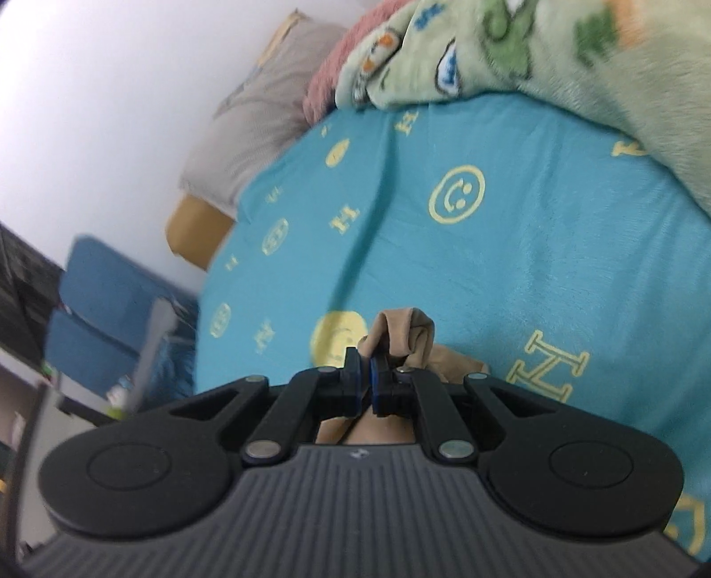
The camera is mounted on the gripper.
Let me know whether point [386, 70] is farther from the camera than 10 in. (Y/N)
Y
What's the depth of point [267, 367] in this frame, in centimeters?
around 39.6 cm
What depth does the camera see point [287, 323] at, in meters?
around 0.411 m
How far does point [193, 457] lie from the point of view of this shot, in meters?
around 0.049 m
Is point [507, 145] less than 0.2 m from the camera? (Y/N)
N
